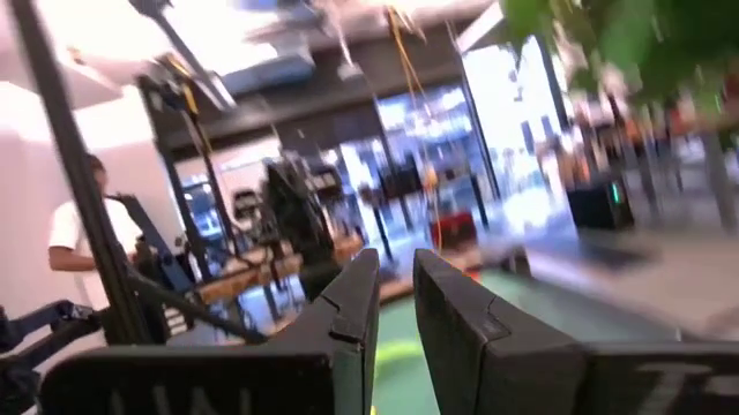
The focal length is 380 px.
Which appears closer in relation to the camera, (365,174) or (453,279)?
(453,279)

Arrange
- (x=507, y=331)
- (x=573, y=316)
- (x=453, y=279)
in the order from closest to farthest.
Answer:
(x=507, y=331)
(x=453, y=279)
(x=573, y=316)

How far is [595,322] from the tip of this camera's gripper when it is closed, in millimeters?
524

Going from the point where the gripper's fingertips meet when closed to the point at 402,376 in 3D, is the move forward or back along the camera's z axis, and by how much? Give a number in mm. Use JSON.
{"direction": "forward", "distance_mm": 413}

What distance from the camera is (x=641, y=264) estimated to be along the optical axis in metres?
2.633

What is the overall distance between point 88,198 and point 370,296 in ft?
2.491

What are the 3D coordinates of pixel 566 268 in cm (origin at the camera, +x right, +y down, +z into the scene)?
(157.6, 49.0, 292.1)

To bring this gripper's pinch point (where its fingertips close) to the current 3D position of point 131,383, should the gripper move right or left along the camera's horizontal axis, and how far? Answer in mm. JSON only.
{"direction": "left", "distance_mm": 32}

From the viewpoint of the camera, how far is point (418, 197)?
4411 millimetres

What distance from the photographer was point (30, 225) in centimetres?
302.7

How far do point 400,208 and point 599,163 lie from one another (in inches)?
83.27

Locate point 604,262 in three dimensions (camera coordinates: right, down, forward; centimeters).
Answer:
(183.5, 43.5, 285.0)

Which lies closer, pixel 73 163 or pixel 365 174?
pixel 73 163

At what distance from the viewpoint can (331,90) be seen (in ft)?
14.129

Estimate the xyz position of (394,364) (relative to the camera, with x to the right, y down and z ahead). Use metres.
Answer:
(0.042, 0.238, 0.556)

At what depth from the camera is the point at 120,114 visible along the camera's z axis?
3174 mm

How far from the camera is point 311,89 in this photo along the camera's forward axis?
4283 mm

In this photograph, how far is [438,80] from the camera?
4.404 m

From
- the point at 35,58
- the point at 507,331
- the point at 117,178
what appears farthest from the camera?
the point at 117,178

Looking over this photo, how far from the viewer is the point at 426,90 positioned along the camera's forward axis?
440.0cm

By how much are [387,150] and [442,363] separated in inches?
171.62

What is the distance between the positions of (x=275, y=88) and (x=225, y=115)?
636mm

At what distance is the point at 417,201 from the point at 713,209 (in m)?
2.645

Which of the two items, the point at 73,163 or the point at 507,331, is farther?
the point at 73,163

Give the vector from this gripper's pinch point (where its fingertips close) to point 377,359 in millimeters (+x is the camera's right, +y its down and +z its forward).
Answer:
(7, 223, 477)

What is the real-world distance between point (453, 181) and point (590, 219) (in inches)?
59.03

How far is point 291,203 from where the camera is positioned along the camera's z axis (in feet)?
2.007
